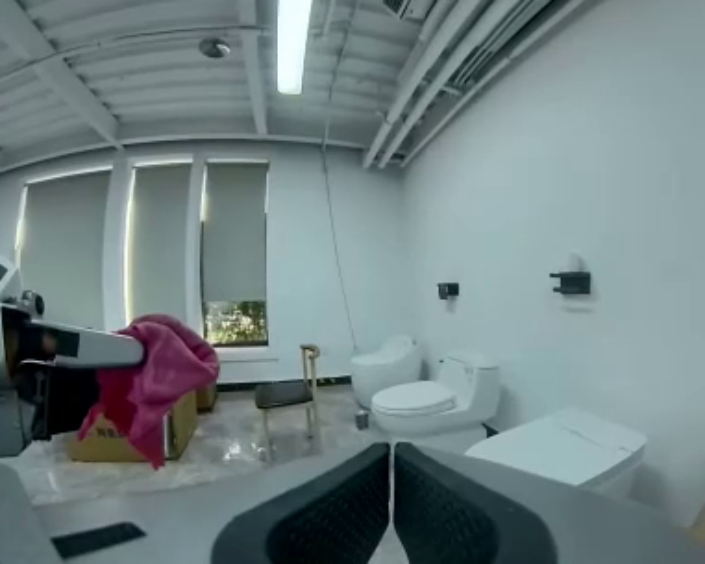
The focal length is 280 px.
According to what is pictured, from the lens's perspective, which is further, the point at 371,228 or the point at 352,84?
the point at 371,228

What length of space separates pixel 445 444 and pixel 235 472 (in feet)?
3.989

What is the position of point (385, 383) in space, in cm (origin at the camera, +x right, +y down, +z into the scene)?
(26.5, 84.7, 221.5)

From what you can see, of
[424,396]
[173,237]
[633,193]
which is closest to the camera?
[633,193]

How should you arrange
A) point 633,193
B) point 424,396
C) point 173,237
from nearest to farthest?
point 633,193, point 424,396, point 173,237

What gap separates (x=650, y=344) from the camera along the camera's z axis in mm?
670

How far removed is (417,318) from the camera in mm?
2775

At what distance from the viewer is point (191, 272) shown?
9.205 ft

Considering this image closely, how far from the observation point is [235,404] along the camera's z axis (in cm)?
240.2

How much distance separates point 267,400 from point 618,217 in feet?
6.340

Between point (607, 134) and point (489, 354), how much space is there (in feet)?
4.617

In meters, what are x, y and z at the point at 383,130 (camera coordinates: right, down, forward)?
(0.248, -1.362, 2.380)

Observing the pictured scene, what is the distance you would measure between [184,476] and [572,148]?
2653mm

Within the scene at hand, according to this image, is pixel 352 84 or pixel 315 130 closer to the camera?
pixel 352 84

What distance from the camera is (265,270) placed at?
9.633 feet

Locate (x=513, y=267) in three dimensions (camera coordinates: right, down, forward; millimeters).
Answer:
(926, -105, 1463)

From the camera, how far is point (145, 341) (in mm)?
222

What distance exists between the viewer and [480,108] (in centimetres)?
173.6

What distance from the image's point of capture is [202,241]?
296.8 centimetres

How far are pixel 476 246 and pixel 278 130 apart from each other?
7.664ft

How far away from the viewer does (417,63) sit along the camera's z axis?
1654 millimetres

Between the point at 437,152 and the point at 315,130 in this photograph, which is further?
the point at 315,130

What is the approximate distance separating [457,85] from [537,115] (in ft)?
2.654
